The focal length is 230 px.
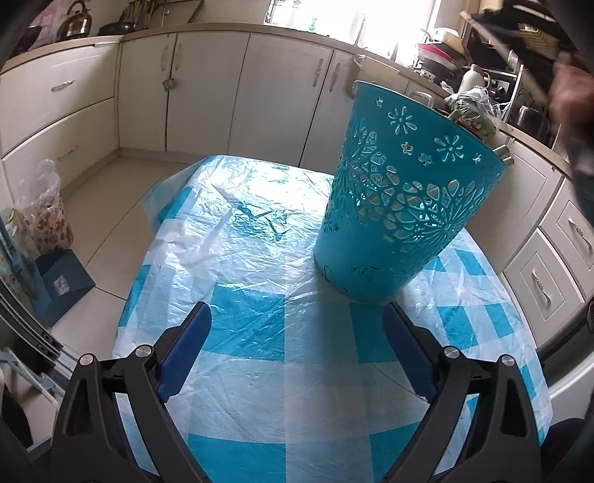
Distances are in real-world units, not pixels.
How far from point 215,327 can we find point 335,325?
0.297 feet

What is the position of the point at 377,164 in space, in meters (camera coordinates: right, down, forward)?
(0.049, -0.046, 0.126)

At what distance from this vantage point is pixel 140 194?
0.857m

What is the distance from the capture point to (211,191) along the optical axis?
245 mm

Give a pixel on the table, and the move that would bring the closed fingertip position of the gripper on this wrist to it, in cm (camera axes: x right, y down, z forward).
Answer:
(260, 371), offset (-2.2, 4.8, -0.3)

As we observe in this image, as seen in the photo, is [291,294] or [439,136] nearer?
[439,136]

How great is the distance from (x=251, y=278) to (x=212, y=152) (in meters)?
1.094

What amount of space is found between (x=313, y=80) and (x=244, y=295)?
1.000 meters

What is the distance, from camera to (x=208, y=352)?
0.414 feet

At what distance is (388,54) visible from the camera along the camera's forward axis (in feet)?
3.430

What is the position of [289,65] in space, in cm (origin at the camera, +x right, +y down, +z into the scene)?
(-2.7, -76.1, 78.0)

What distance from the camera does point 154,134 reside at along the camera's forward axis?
0.975 metres

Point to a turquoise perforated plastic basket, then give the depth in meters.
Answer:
[400, 208], 0.128 meters

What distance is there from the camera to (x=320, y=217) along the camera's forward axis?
10.76 inches

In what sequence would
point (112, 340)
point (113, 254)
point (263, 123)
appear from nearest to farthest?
point (112, 340)
point (113, 254)
point (263, 123)

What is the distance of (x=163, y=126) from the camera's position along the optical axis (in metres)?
0.949

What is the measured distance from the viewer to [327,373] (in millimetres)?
138

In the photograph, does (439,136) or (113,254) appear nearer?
(439,136)

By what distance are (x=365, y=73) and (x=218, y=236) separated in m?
0.879
